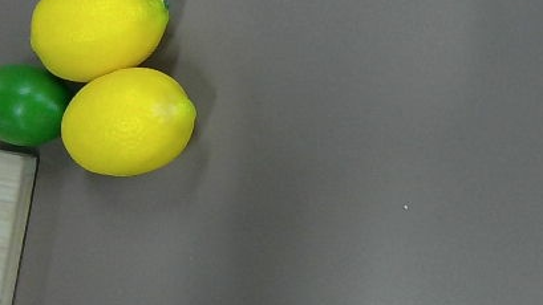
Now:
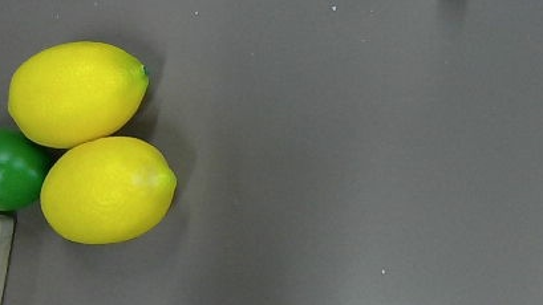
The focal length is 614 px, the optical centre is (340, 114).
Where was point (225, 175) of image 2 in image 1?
[245, 112]
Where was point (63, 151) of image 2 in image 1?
[84, 84]
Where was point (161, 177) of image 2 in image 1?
[180, 105]
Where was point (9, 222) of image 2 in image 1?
[32, 159]
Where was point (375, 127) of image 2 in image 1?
[397, 62]
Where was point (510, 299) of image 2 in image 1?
[536, 235]
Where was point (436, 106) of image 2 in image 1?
[461, 40]
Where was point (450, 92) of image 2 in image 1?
[476, 24]
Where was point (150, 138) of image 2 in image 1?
[171, 73]
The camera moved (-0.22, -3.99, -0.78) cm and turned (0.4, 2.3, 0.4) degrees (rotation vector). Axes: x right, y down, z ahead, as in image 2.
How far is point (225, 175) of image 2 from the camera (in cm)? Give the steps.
Same point in image 1: (245, 112)
Lens distortion: small
Corrected for the turn = (245, 112) rotated by (-0.4, -2.3, -0.4) degrees = (220, 117)
Parallax in y = 117 - 175 = -58 px
Pixels from centre = 117 - 114 = 3 px
Depth = (focal length * move down - pixels from centre * move ahead) / parallax = (614 * (-3.99) - 3 * (-0.78)) / (-58) = (-2449.86 - (-2.34)) / (-58) = -2447.52 / (-58) = 42.2 cm
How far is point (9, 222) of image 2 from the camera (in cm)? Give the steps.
Same point in image 1: (32, 159)
Lens distortion: small
Corrected for the turn = (32, 159) rotated by (-0.4, -2.3, -0.4) degrees = (1, 167)
Parallax in y = 167 - 222 = -55 px
Pixels from centre = 167 - 114 = 53 px
Depth = (focal length * move down - pixels from centre * move ahead) / parallax = (614 * (-3.99) - 53 * (-0.78)) / (-55) = (-2449.86 - (-41.34)) / (-55) = -2408.52 / (-55) = 43.8 cm
